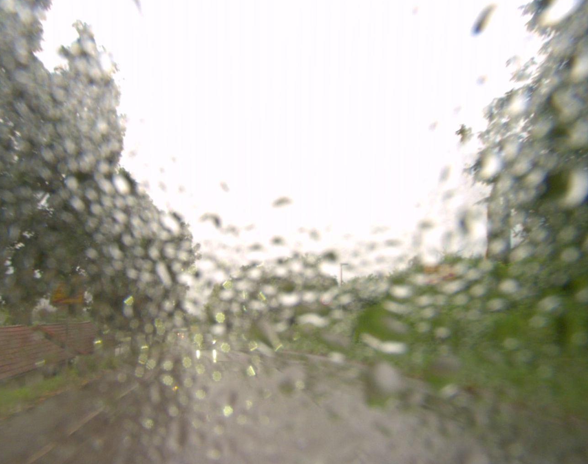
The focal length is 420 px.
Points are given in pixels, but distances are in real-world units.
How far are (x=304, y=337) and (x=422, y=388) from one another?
1665 cm

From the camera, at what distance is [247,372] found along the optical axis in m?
13.2

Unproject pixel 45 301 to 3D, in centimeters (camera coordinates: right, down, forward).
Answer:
(-707, 187, 1064)

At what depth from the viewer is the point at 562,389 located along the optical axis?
755 cm

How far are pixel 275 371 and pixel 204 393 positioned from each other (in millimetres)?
5295

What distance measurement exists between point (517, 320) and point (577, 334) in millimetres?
3428

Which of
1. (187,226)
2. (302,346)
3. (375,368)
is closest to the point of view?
(375,368)

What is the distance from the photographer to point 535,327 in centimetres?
987

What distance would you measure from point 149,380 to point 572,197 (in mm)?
11604

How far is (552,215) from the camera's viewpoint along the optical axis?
39.7ft

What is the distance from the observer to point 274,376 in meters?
12.3

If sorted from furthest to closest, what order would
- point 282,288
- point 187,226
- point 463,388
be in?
point 282,288, point 187,226, point 463,388

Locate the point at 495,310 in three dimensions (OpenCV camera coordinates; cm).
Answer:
(572, 240, 1315)

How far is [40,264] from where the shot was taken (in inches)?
311

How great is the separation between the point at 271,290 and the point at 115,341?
3346 cm

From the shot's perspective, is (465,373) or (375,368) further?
(375,368)

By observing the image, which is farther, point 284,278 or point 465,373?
point 284,278

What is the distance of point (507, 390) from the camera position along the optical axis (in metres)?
8.26

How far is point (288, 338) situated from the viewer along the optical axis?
3034 cm

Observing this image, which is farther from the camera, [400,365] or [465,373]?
[400,365]

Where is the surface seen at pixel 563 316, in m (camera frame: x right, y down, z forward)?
(5.51, 1.88, 9.63)

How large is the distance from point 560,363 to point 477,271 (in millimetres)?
17065

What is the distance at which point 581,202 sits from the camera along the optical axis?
11479mm
